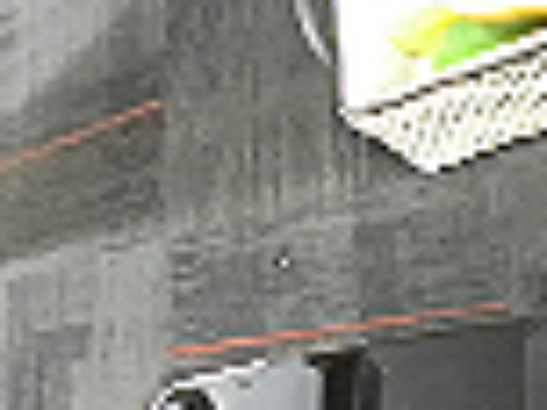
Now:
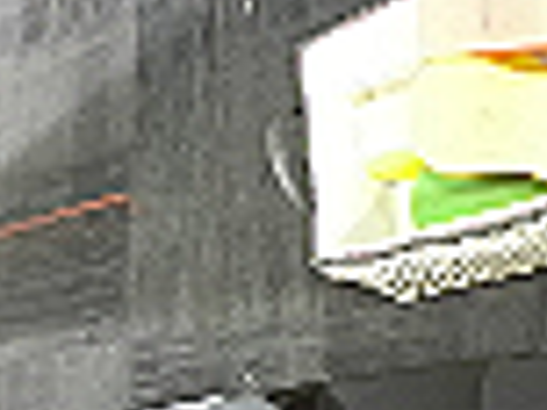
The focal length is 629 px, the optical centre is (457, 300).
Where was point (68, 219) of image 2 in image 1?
[105, 130]
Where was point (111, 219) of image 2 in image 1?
[147, 126]
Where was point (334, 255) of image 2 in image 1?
[359, 104]
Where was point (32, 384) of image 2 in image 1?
[77, 288]
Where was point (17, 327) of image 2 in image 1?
[61, 236]
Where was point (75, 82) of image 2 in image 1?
[108, 1]
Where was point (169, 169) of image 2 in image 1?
[200, 72]
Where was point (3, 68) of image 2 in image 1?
out of view
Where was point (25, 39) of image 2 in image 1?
out of view
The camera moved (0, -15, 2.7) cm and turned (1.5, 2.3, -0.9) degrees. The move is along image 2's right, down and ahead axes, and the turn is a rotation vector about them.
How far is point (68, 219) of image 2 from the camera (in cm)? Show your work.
In image 1: (105, 130)
Lens distortion: small
Corrected for the turn = (105, 130) rotated by (-1.5, -2.3, 0.9) degrees = (76, 138)
Disparity in y = 138 - 219 = -81 px
Pixels from centre = 138 - 300 = -162 px
Depth = (focal length * move down - pixels from centre * move ahead) / disparity = (629 * (-15) - (-162) * 2.7) / (-81) = (-9435 - (-437.4)) / (-81) = -8997.6 / (-81) = 111.1 cm
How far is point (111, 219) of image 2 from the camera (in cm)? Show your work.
In image 1: (147, 126)
Lens distortion: small
Corrected for the turn = (147, 126) rotated by (-1.5, -2.3, 0.9) degrees = (120, 135)
Disparity in y = 135 - 219 = -84 px
Pixels from centre = 135 - 300 = -165 px
Depth = (focal length * move down - pixels from centre * move ahead) / disparity = (629 * (-15) - (-165) * 2.7) / (-84) = (-9435 - (-445.5)) / (-84) = -8989.5 / (-84) = 107.0 cm
